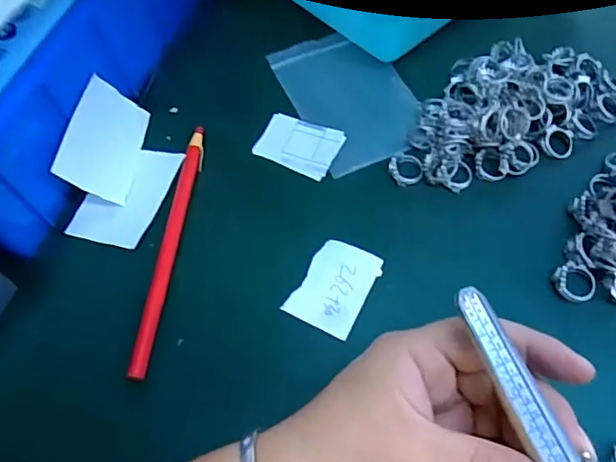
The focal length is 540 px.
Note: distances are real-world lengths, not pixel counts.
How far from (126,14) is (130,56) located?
26mm

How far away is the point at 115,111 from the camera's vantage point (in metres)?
0.36

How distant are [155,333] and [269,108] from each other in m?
0.17

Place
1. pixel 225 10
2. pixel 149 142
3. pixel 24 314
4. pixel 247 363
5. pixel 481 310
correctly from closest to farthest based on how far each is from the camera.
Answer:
pixel 481 310
pixel 247 363
pixel 24 314
pixel 149 142
pixel 225 10

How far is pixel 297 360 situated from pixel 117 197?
15.7cm

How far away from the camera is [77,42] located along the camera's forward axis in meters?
0.33

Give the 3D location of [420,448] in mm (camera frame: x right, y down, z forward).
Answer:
(40, 76, 185)

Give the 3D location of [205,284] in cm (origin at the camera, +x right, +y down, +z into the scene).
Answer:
(-5.9, 3.1, 31.9)

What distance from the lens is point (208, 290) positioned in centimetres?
31.7

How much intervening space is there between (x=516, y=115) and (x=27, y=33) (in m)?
0.28

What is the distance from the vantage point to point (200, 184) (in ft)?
1.15

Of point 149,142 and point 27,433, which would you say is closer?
point 27,433

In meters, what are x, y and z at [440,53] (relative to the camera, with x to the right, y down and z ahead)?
(0.099, -0.132, 0.394)

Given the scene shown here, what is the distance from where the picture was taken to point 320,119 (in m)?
0.36

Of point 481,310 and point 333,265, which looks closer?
point 481,310

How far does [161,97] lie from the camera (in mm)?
393

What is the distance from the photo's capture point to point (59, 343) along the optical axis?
1.095 ft

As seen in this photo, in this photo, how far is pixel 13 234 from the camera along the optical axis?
1.055ft

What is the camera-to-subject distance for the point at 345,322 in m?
0.29

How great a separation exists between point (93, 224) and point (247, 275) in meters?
0.10

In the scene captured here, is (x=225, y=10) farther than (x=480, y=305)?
Yes

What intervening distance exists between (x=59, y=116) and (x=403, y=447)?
26.8 centimetres

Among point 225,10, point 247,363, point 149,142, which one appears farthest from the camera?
point 225,10
